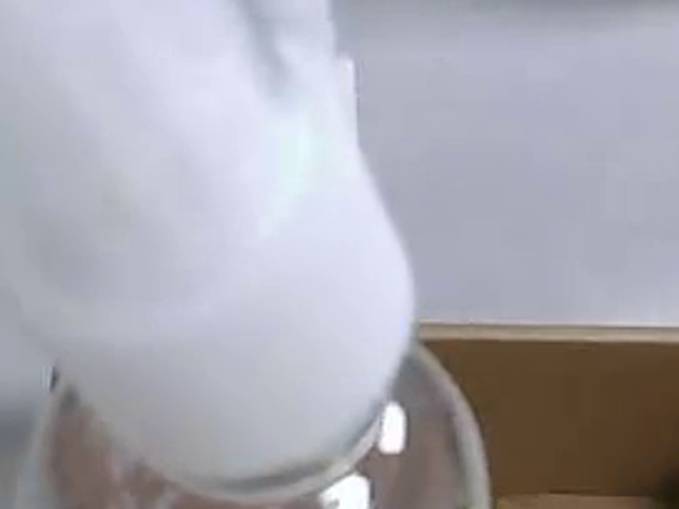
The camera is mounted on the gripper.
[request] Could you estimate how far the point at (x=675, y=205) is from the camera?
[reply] Its depth is about 0.357 m.
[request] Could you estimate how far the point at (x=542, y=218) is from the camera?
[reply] Its depth is about 0.344 m.
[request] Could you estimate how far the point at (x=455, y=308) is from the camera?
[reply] Its depth is about 0.309 m.
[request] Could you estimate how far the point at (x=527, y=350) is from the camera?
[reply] Its depth is about 0.223 m.
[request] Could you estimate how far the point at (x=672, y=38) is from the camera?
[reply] Its depth is about 0.432 m.
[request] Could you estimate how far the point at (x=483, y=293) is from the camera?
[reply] Its depth is about 0.315 m.
